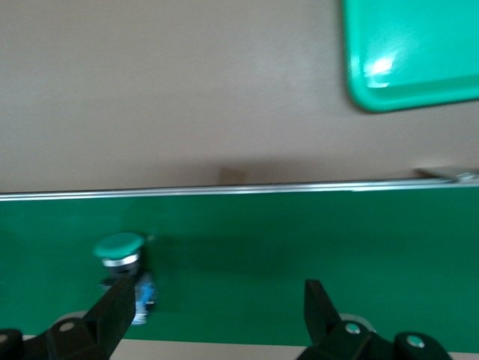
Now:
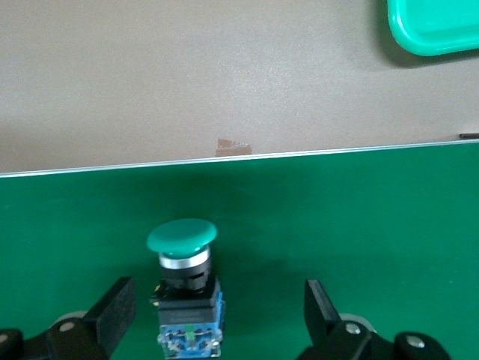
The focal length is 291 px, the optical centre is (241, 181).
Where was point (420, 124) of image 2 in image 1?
[382, 160]
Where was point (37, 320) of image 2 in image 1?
[92, 294]
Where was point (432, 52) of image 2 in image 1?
[384, 108]
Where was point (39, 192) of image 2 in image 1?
[93, 211]
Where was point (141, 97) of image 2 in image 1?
[163, 135]
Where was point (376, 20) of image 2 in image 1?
[345, 77]
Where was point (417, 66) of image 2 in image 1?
[379, 113]
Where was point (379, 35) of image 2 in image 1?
[348, 89]
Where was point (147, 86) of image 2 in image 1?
[167, 127]
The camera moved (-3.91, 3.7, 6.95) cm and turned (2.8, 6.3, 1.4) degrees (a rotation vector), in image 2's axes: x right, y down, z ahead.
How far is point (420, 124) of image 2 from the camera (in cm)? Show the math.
Same point in image 1: (382, 160)
Lens distortion: small
With the camera's turn undone = (382, 160) rotated by (-2.8, -6.3, -1.4) degrees = (344, 172)
Disparity in x = 344 - 420 = -76 px
Pixels from centre = 344 - 241 = 103 px
Depth = (focal length * move right - pixels from centre * move ahead) / disparity = (291 * (-3.91) - 103 * 6.95) / (-76) = (-1137.81 - 715.85) / (-76) = -1853.66 / (-76) = 24.4 cm
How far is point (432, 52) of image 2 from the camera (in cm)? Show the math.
Same point in image 1: (384, 108)
Lens distortion: small
With the camera's turn undone = (384, 108) rotated by (-2.8, -6.3, -1.4) degrees = (343, 123)
Disparity in x = 343 - 432 = -89 px
Pixels from centre = 343 - 241 = 102 px
Depth = (focal length * move right - pixels from centre * move ahead) / disparity = (291 * (-3.91) - 102 * 6.95) / (-89) = (-1137.81 - 708.9) / (-89) = -1846.71 / (-89) = 20.7 cm
